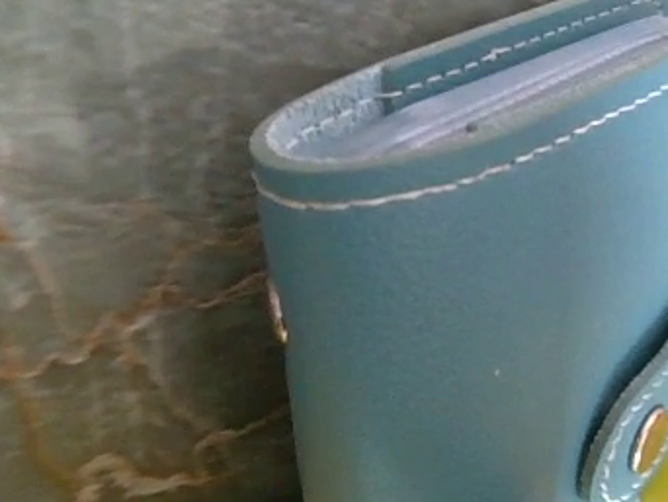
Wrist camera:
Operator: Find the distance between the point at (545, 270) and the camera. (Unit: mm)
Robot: 73
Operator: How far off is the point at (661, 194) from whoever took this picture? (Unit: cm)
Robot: 8.5
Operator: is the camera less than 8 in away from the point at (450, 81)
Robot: yes
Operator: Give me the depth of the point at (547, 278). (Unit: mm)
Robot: 74
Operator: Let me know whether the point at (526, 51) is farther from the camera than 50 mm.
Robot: yes
